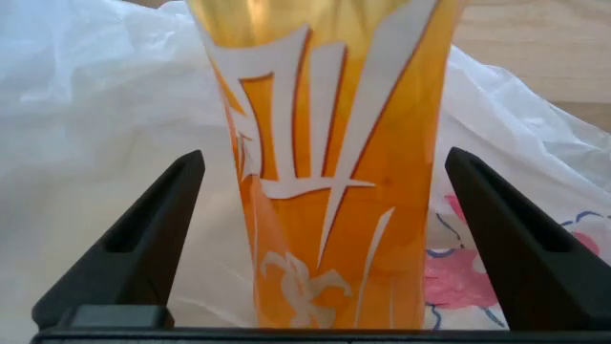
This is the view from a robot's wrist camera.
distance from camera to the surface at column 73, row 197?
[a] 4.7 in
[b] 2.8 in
[a]
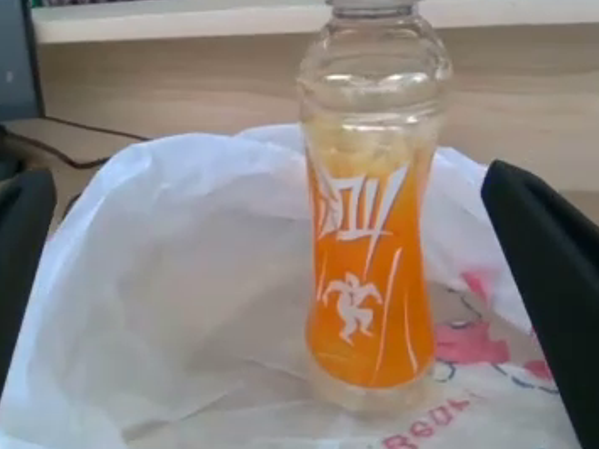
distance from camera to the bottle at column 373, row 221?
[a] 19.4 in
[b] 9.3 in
[b]
